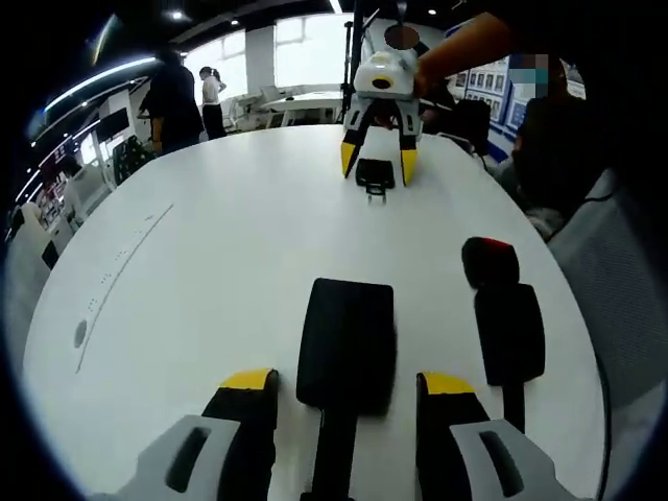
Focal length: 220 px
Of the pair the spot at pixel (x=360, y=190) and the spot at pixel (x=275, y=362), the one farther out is the spot at pixel (x=360, y=190).
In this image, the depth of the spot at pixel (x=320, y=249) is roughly 0.196 m.
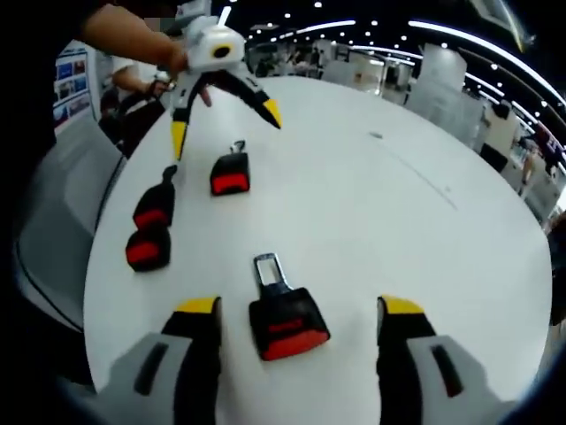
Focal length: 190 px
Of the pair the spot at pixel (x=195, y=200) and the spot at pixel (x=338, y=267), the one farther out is the spot at pixel (x=195, y=200).
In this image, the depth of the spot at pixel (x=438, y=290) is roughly 0.141 m.
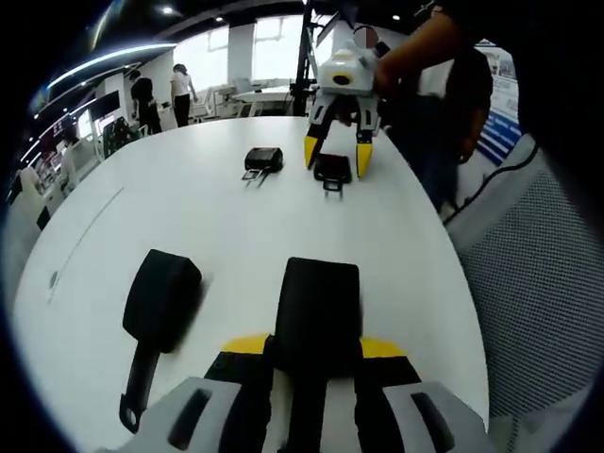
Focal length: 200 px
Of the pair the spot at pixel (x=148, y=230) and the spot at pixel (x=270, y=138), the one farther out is the spot at pixel (x=270, y=138).
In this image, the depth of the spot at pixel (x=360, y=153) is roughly 0.249 m.
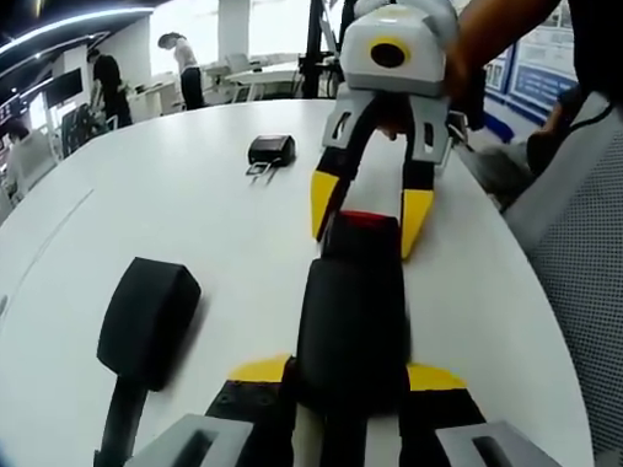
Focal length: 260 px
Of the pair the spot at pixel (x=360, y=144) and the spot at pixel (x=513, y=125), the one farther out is the spot at pixel (x=513, y=125).
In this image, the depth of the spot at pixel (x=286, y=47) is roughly 3.371 m.
